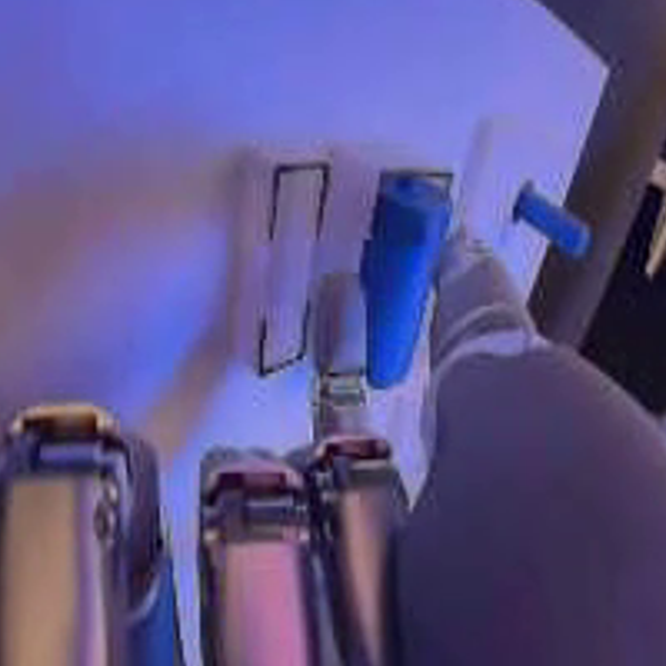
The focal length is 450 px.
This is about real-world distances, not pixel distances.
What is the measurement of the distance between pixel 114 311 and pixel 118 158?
3.1cm

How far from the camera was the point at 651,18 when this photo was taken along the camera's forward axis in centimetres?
28.9

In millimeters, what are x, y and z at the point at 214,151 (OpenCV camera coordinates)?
(-32, -38, 115)

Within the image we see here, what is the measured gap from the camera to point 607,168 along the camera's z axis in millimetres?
365

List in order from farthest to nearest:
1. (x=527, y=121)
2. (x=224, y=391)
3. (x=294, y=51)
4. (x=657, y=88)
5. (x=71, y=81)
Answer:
(x=657, y=88)
(x=527, y=121)
(x=224, y=391)
(x=294, y=51)
(x=71, y=81)

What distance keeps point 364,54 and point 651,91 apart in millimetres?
418

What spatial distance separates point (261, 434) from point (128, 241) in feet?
0.281

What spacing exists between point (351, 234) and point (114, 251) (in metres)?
0.070

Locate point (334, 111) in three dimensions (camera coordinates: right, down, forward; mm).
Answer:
(-1, -55, 136)

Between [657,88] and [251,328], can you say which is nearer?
[251,328]

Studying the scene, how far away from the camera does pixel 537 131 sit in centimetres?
23.0

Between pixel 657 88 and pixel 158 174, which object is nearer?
pixel 158 174

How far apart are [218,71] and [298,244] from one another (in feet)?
0.149

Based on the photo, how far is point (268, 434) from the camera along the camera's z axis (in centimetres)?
17.7

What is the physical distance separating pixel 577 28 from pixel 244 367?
0.231 meters

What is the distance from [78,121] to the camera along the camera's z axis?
3.50 inches

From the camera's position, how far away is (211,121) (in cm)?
11.1

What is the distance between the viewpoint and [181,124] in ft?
0.347

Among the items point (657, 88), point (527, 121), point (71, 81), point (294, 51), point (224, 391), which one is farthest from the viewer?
point (657, 88)

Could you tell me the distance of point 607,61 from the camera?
0.263m

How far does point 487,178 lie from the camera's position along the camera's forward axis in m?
0.212

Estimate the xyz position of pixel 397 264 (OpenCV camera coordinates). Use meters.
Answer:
(0.020, -0.017, 0.141)

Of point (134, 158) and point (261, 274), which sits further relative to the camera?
point (261, 274)
